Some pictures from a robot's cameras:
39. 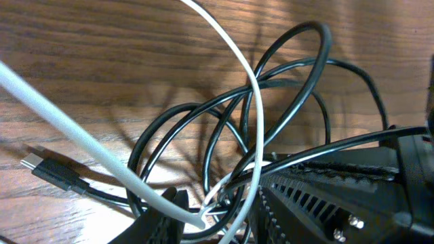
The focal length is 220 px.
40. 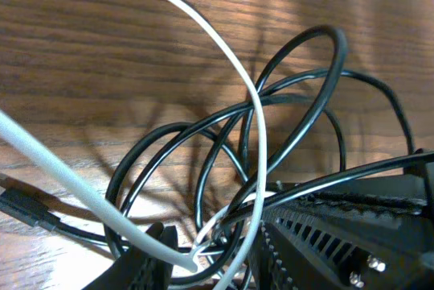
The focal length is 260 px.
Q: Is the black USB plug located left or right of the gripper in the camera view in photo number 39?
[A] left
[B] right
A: [A] left
